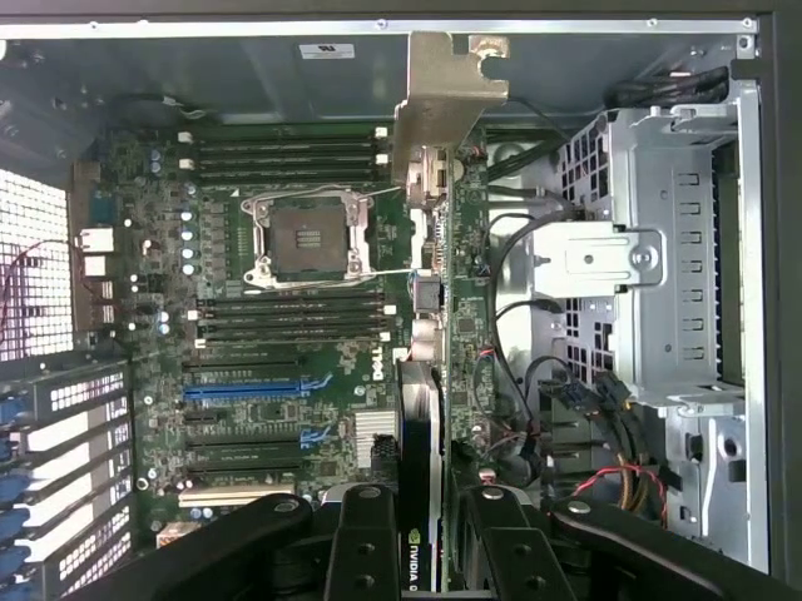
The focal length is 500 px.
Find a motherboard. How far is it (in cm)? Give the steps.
Location: (263, 313)
Edge pixels: (114, 336), (485, 309)
Size in pixels = sqrt((485 - 114)^2 + (336 - 309)^2) = 372 px
Actual size ≈ 29.1 cm
Depth = focal length * actual size / size in pixels = 500 * 29.1 / 372 = 39.1 cm
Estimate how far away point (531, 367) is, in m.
0.379
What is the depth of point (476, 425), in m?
0.397
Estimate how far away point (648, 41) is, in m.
0.268
